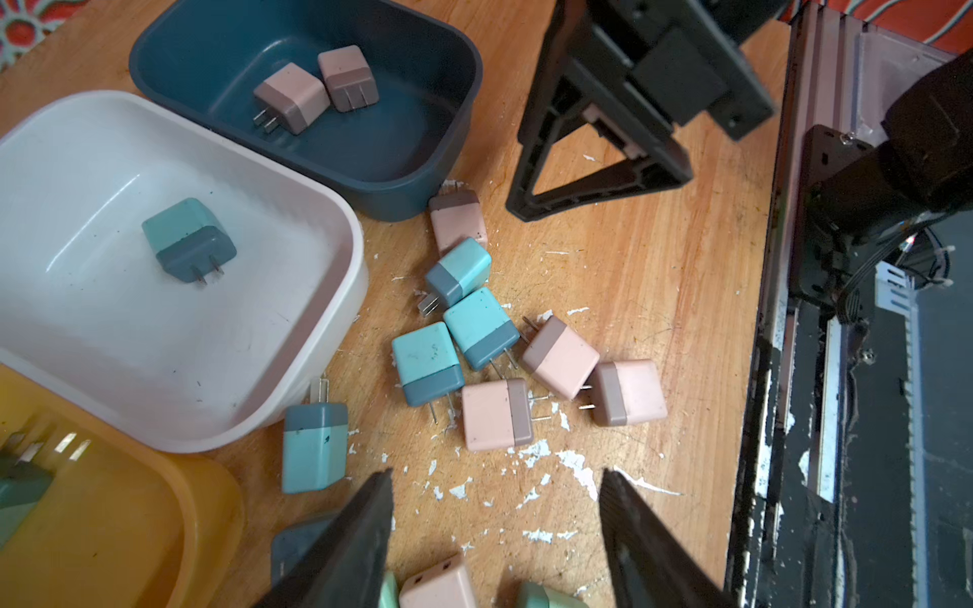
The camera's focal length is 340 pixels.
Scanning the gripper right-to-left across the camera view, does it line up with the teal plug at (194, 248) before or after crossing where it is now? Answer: after
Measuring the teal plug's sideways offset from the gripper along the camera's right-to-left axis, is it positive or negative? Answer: positive
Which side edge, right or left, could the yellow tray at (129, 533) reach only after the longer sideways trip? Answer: right
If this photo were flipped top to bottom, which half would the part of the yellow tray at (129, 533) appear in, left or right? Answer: left
